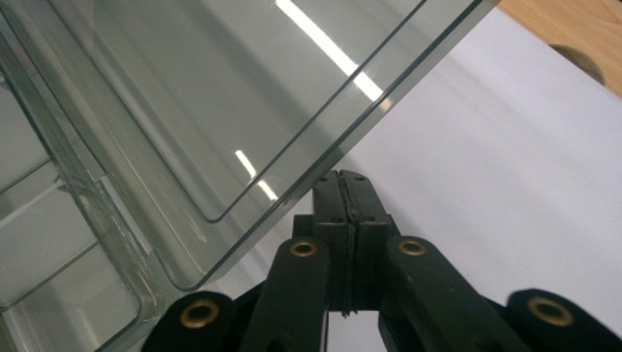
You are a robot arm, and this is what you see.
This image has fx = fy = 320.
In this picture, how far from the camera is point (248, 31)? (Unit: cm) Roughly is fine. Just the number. 17
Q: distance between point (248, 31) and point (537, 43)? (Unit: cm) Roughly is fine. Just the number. 17
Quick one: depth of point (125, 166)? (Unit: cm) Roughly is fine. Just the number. 15
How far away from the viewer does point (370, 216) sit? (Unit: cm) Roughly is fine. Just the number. 8
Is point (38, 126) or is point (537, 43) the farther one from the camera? point (537, 43)
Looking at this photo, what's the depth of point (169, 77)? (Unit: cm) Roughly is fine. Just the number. 17
